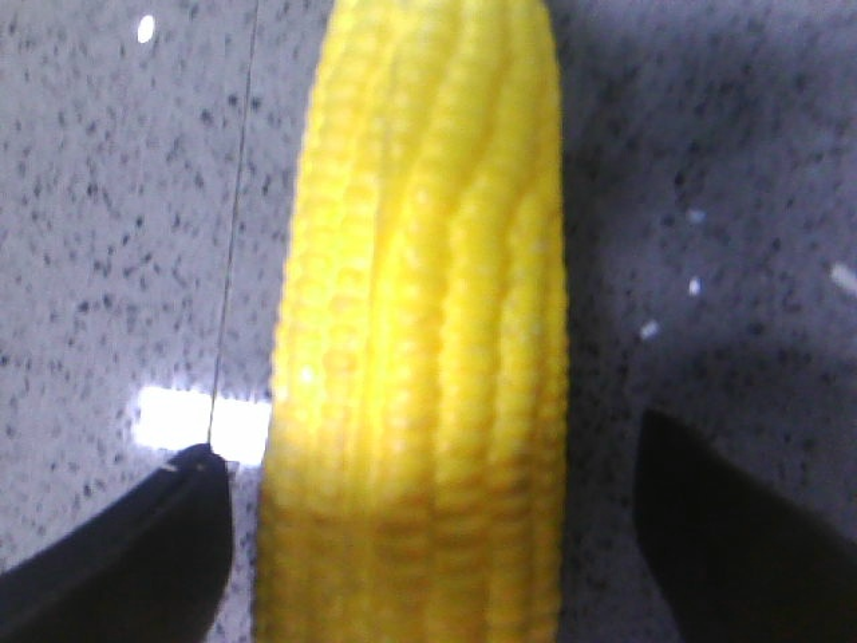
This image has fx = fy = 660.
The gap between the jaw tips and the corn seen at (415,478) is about 1.0 inches.
